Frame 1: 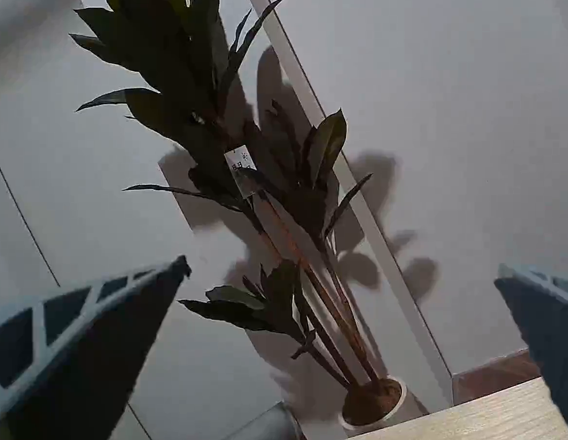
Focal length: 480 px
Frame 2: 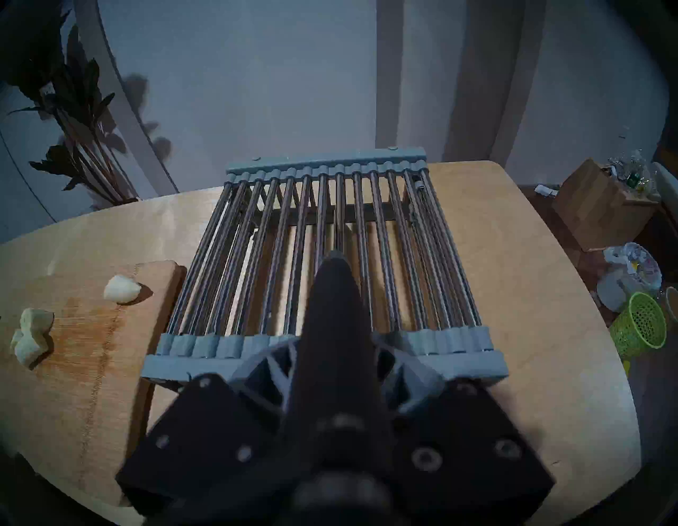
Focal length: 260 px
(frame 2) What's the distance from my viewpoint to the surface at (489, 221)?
0.31 meters
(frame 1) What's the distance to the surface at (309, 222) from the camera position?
1.29 meters
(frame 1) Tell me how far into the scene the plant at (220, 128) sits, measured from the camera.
1.22 meters
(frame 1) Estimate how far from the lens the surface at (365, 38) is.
1.38 meters
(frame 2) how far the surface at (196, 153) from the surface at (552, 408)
1.82 meters
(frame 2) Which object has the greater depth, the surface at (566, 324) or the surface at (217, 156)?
The surface at (217, 156)
